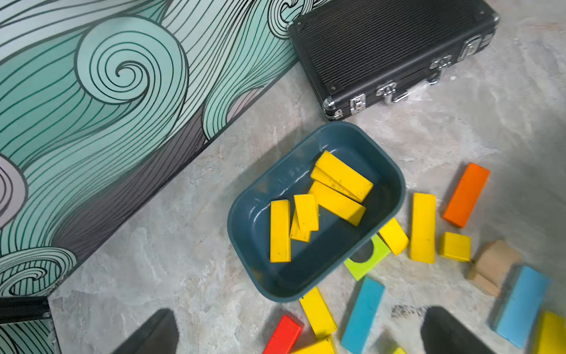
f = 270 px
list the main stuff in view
A dark teal bin, a black case with metal latches, loose colored blocks, a patterned area at upper left and a grey marbled surface.

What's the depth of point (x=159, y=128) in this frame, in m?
~0.479m

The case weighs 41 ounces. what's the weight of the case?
The case weighs 41 ounces.

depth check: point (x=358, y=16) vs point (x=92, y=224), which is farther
Point (x=92, y=224)

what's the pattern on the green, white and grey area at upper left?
It has swirling, wave-like curls drawn with dark flowing lines.

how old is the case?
Can't tell the case's age from the photo.

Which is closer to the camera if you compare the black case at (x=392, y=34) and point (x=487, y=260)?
Point (x=487, y=260)

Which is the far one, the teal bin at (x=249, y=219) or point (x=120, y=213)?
Point (x=120, y=213)

